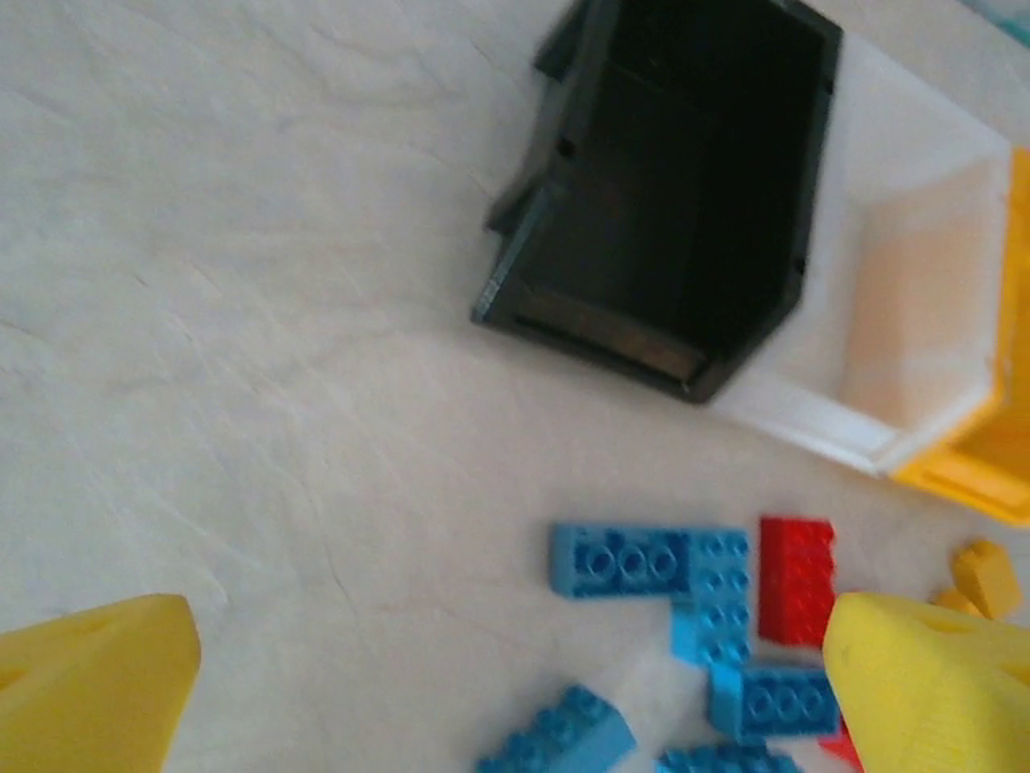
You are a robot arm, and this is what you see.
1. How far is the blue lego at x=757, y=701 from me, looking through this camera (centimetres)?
~30 centimetres
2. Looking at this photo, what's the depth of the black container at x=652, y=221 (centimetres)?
~33 centimetres
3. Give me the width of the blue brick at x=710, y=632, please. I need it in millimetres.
~36 millimetres
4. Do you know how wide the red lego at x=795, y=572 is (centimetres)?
~4 centimetres
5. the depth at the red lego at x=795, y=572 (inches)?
~12 inches
